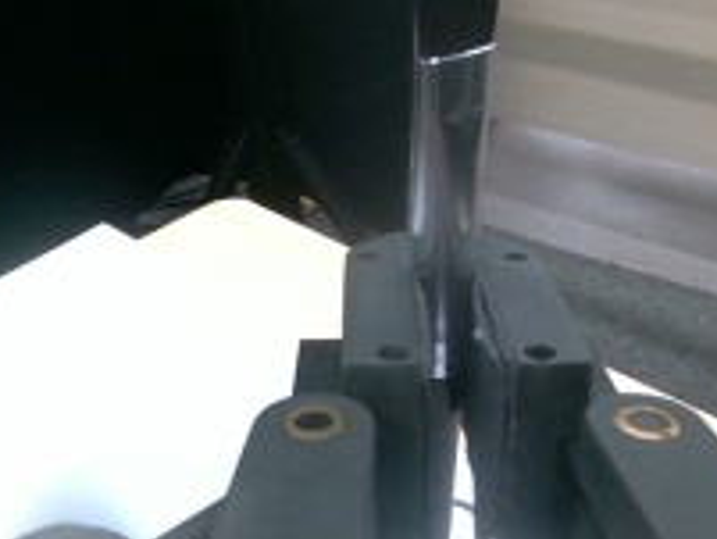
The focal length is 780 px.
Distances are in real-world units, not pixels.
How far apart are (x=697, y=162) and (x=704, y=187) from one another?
0.430 meters

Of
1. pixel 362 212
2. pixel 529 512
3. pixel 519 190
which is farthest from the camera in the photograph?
pixel 519 190

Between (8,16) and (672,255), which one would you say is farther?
(672,255)

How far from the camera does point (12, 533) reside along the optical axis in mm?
320

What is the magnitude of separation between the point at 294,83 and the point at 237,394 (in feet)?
3.191

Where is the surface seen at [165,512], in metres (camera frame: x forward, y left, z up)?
(0.321, 0.079, -0.099)

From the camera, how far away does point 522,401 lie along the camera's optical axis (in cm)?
7.5

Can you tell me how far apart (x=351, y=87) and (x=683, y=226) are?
0.803 metres

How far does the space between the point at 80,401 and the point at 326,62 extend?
948 millimetres

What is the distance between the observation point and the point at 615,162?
6.035 feet

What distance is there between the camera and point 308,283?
0.479 m

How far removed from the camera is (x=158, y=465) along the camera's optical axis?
1.119 ft

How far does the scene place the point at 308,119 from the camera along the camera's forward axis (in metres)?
1.305

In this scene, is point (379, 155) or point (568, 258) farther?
point (568, 258)

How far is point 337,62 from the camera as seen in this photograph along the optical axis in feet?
4.042

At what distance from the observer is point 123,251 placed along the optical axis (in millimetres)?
488

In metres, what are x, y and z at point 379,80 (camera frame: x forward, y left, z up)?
(1.234, -0.035, 0.303)
